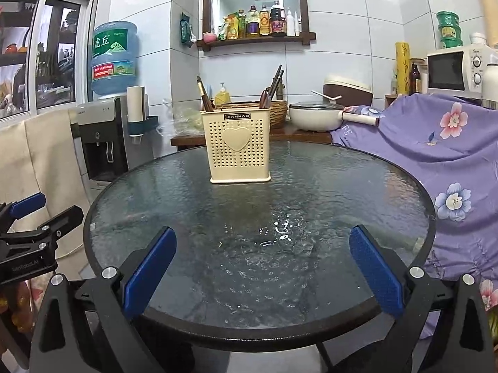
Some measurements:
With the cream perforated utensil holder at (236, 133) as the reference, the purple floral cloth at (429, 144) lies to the right in the picture.
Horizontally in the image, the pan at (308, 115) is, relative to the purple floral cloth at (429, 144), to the left.
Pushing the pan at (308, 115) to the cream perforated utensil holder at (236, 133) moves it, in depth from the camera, closer
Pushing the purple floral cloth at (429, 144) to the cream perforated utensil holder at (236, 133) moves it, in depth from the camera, closer
